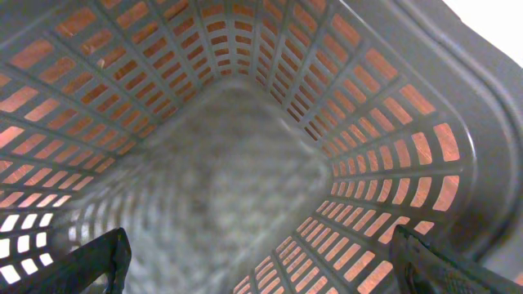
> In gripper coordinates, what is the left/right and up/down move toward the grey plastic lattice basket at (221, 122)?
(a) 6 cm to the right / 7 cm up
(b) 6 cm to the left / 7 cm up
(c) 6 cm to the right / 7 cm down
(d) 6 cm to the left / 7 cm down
d
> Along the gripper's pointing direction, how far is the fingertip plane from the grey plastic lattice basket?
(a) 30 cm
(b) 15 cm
a
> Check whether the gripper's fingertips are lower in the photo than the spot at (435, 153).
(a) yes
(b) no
a
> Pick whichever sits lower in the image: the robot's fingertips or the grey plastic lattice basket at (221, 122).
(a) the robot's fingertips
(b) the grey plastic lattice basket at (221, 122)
a
